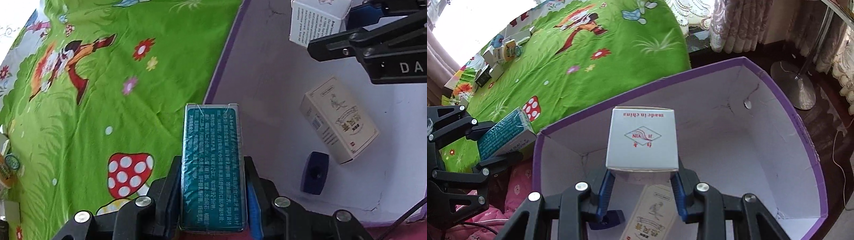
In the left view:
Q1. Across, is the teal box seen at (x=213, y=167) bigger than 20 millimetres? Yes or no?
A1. Yes

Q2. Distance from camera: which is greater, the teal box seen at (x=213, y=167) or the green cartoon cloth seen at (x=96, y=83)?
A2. The green cartoon cloth

